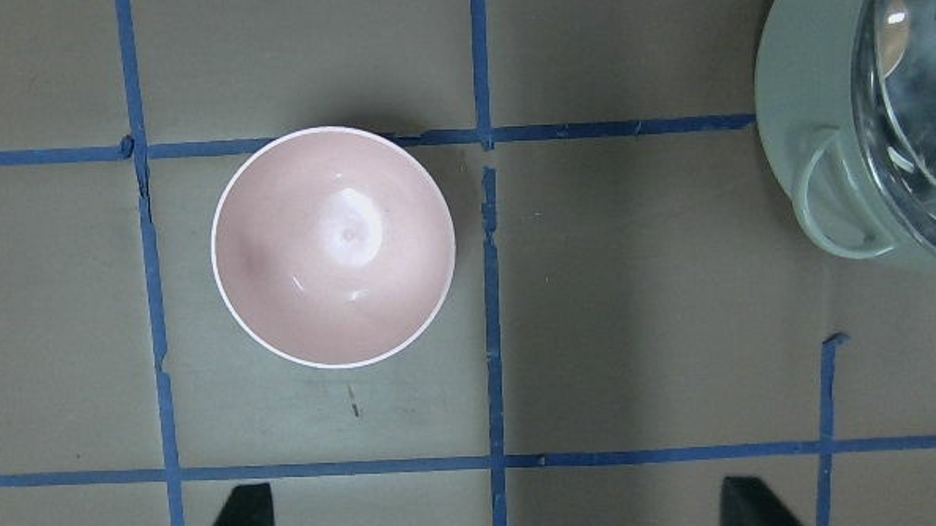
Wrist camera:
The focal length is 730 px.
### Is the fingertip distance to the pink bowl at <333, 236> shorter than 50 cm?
Yes.

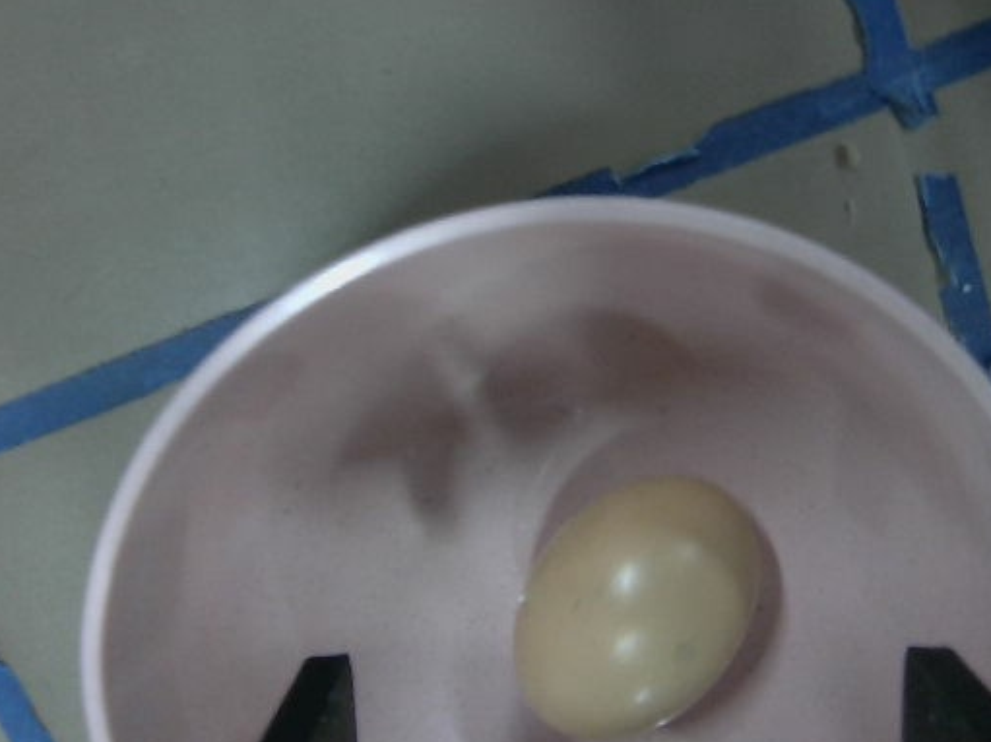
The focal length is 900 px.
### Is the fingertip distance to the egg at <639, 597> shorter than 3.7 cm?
Yes.

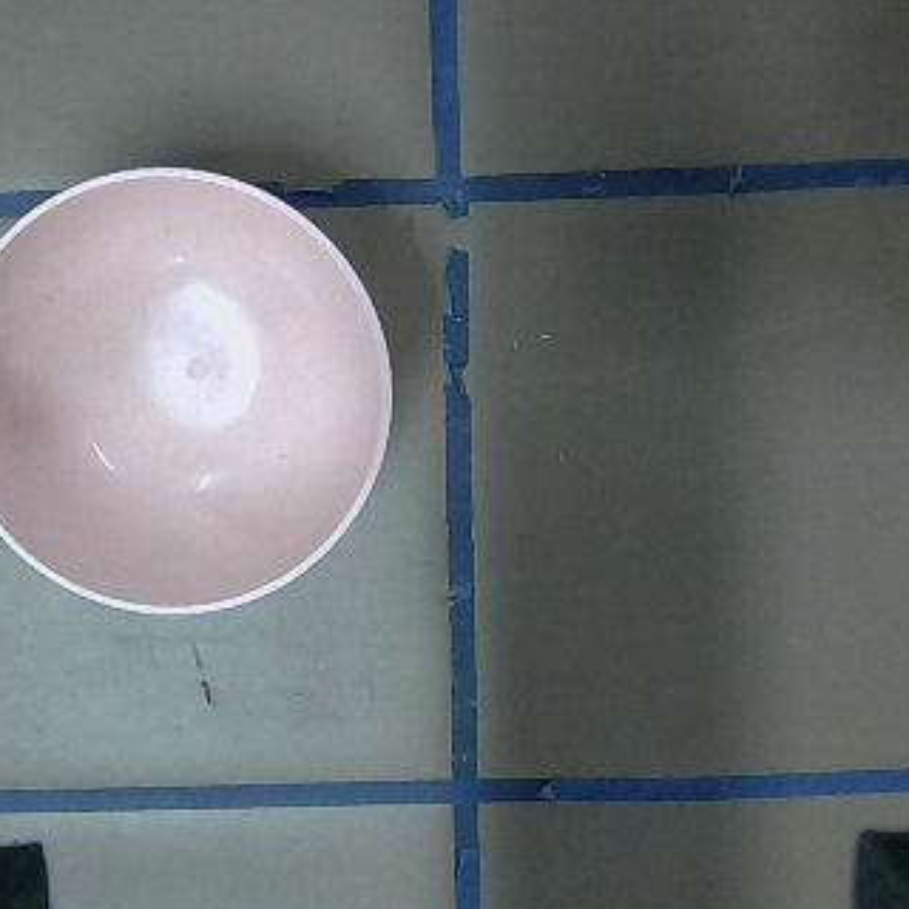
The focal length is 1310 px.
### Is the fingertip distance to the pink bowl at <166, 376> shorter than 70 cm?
Yes.

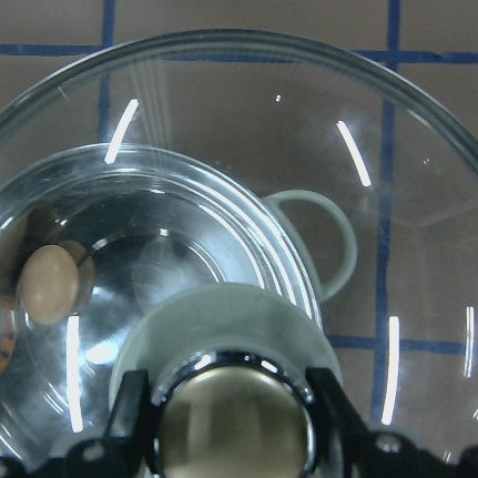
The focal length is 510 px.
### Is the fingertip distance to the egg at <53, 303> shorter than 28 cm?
Yes.

